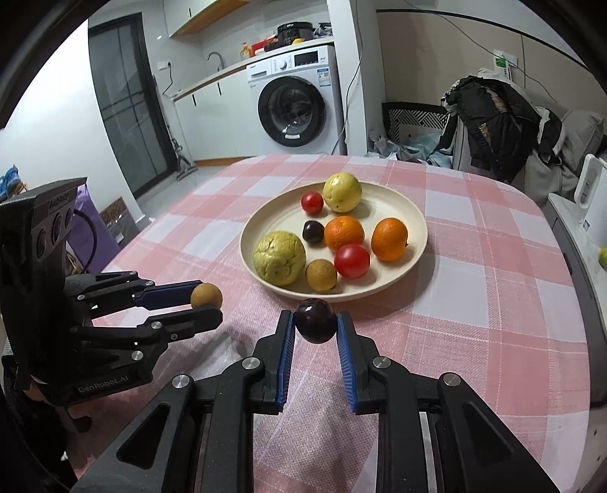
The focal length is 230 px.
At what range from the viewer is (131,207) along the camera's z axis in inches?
46.78

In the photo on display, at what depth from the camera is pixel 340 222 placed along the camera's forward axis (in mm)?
217

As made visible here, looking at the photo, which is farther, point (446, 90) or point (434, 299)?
point (446, 90)

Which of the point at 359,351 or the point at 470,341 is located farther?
the point at 470,341

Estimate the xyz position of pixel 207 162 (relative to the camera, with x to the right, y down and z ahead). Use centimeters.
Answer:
(-107.0, -99.6, 199.5)

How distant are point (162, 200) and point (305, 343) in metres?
2.130

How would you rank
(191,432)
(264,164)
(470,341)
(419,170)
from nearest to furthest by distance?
(191,432)
(470,341)
(419,170)
(264,164)

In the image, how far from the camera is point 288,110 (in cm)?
130.0

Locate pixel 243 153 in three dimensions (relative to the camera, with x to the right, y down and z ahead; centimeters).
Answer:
(-59.2, -90.5, 171.3)

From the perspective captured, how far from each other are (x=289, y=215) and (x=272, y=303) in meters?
0.132

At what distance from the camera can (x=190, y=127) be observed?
5.728ft

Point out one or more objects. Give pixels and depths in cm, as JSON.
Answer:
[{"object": "dark plum", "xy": [316, 321], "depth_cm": 10.5}]

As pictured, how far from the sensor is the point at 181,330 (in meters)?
0.121

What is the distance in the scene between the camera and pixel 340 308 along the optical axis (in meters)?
0.188

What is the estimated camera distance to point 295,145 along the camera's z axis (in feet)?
4.263

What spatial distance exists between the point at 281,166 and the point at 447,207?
33.3 cm

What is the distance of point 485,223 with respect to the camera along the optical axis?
0.786 ft

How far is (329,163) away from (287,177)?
9.2 centimetres
